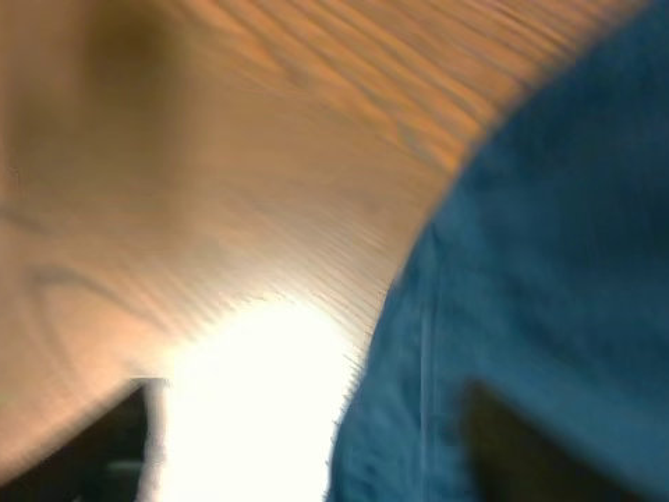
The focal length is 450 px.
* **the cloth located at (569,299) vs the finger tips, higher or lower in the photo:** higher
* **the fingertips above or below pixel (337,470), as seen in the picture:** above
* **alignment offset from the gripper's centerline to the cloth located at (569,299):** 13.4cm right / 4.7cm down
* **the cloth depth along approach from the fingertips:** 12.6cm
